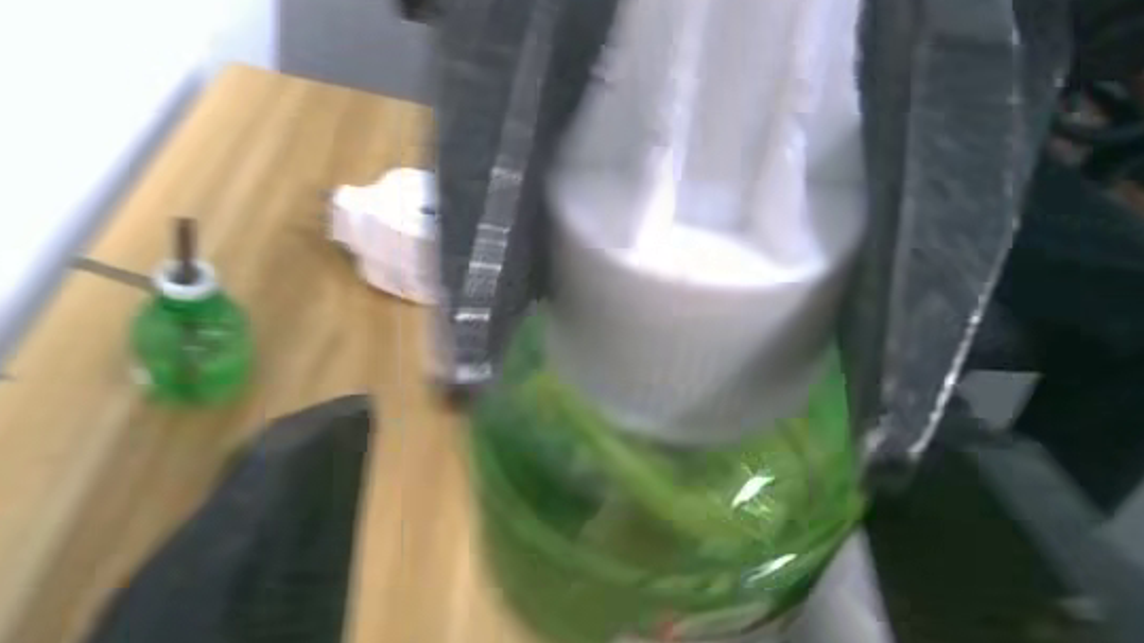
A grasp on the bottle at x=189, y=338 requires a jaw opening of about 0.037 m.
The longest visible dimension of the bottle at x=189, y=338 is 0.071 m.
